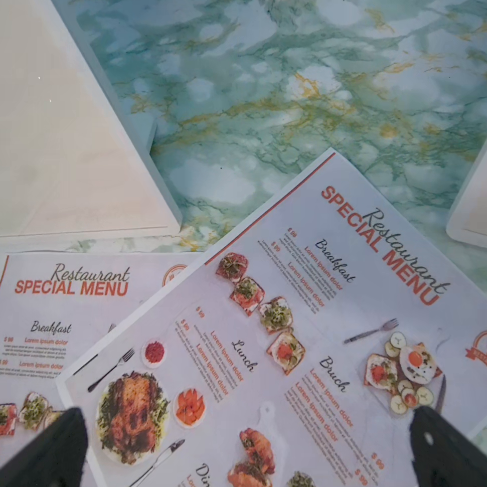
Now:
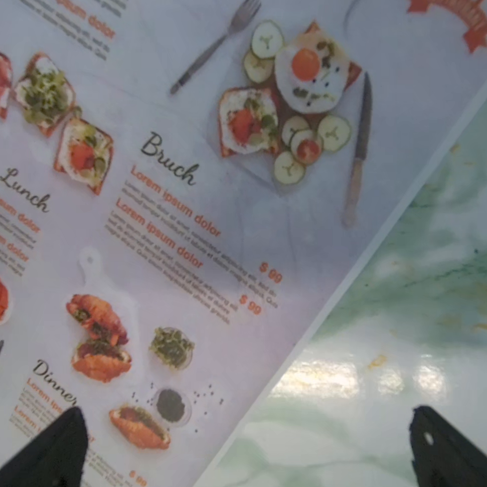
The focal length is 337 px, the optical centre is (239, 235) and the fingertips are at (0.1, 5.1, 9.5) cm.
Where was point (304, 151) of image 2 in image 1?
[408, 399]
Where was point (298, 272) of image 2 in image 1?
[394, 466]
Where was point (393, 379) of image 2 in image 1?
out of view
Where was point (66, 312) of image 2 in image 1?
[238, 437]
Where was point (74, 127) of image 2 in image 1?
[286, 336]
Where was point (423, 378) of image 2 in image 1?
out of view
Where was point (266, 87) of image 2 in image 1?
[394, 360]
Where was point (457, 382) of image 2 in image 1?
out of view
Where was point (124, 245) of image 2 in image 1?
[292, 410]
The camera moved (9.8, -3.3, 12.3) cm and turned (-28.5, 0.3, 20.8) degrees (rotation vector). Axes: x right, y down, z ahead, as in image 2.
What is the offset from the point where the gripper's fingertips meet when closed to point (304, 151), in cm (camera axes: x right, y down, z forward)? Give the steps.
Same point in image 1: (408, 399)
Lens distortion: small
With the camera's turn undone = (408, 399) rotated by (28.5, -0.3, -20.8) degrees = (410, 159)
Shift in x = 410 - 304 = 106 px
Pixels from centre = 410 - 239 = 171 px
Depth = (focal length * move right - pixels from centre * move ahead) / shift = (337 * 9.8 - 171 * 12.3) / 106 = (3302.6 - 2103.3) / 106 = 1199.3 / 106 = 11.3 cm
Right of the camera ≈ 2.2 cm
Down from the camera ≈ -2.6 cm
From the fingertips = (right, down, depth) - fingertips = (2.2, -2.6, 11.3) - (0.1, 5.1, 9.5) = (2.1, -7.7, 1.8) cm
Between the fingers? no
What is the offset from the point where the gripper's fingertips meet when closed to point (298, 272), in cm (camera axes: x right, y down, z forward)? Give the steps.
Same point in image 1: (394, 466)
Lens distortion: small
With the camera's turn undone = (394, 466) rotated by (28.5, -0.3, -20.8) degrees = (404, 217)
Shift in x = 404 - 298 = 106 px
Pixels from centre = 404 - 239 = 165 px
Depth = (focal length * move right - pixels from centre * move ahead) / shift = (337 * 9.8 - 165 * 12.3) / 106 = (3302.6 - 2029.5) / 106 = 1273.1 / 106 = 12.0 cm
Right of the camera = (x - centre x) * depth / focal length = (298 - 239) * 12.0 / 337 = 2.1 cm
Down from the camera = (y - centre y) * depth / focal length = (272 - 235) * 12.0 / 337 = 1.3 cm
From the fingertips = (right, down, depth) - fingertips = (2.1, 1.3, 12.0) - (0.1, 5.1, 9.5) = (2.0, -3.8, 2.5) cm
Between the fingers? no
